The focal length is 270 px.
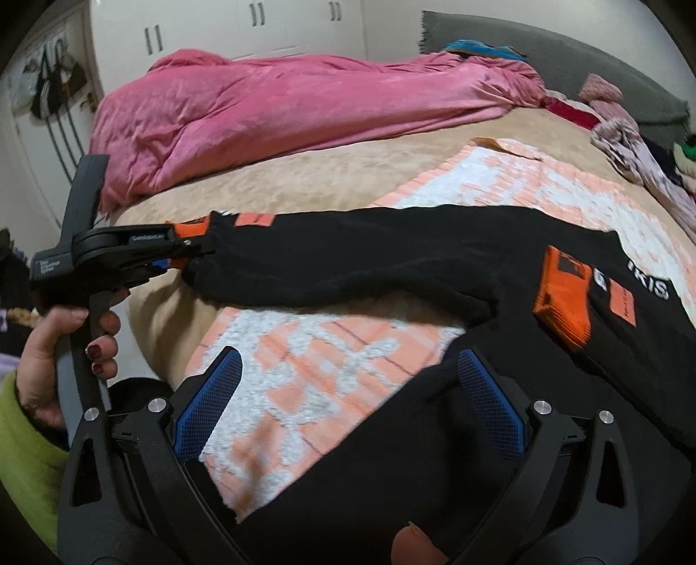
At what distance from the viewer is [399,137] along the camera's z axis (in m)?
0.50

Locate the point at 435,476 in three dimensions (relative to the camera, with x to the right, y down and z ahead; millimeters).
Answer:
(45, 102, 104)

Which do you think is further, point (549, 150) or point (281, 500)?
point (549, 150)

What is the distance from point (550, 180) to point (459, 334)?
0.38 metres

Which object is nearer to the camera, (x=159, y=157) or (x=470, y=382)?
(x=470, y=382)

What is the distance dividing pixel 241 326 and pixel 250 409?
6.6 centimetres

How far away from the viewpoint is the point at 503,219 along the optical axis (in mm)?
234

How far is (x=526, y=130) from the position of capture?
1.940 feet

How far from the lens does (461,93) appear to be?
0.54m

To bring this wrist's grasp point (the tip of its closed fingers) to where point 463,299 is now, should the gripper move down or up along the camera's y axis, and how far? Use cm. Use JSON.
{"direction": "up", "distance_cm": 2.1}

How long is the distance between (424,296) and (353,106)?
44.4cm

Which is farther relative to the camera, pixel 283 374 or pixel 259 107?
pixel 259 107

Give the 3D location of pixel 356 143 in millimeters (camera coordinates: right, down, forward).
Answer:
(18, -263, 481)

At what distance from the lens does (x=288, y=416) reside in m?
0.15

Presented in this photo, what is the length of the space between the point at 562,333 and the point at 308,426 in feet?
0.62

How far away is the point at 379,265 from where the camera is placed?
8.15 inches

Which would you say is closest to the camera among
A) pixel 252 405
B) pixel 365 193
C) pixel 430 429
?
pixel 430 429

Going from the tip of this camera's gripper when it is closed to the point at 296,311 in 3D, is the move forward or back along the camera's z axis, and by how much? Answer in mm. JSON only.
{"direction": "forward", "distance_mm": 66}

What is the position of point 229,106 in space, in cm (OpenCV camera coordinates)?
(-23.9, -34.3, 42.0)

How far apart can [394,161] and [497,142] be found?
0.787ft

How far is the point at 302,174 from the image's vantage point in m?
0.38

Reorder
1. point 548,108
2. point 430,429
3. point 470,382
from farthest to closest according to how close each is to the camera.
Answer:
point 548,108 > point 430,429 > point 470,382

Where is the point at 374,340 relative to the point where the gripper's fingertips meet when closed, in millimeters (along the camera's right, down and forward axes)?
(17, 6, 46)

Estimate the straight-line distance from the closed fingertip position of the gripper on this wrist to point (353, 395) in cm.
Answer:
4.3

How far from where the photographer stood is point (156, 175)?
1.316 ft

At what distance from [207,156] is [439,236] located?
1.386ft

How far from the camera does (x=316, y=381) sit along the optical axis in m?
0.16
